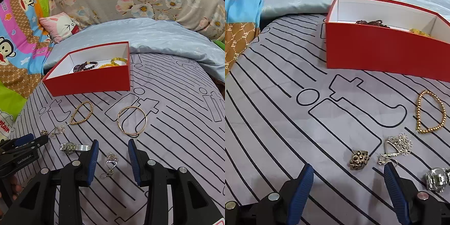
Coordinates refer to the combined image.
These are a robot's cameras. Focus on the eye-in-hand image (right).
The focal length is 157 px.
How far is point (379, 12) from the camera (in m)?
0.264
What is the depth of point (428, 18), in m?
0.258
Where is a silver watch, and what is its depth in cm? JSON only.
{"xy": [446, 177], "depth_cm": 11.9}
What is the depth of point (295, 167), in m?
0.128
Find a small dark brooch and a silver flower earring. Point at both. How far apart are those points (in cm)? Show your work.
Small dark brooch: at (359, 160), depth ≈ 12.8 cm
Silver flower earring: at (396, 148), depth ≈ 14.5 cm
Gap across the image ≈ 3.8 cm
Depth gap = 14.5 - 12.8 = 1.7 cm
Distance = sqrt(gap across the image^2 + depth gap^2) = sqrt(3.8^2 + 1.7^2) = 4.2 cm
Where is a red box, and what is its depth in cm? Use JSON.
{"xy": [398, 51], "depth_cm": 16.6}
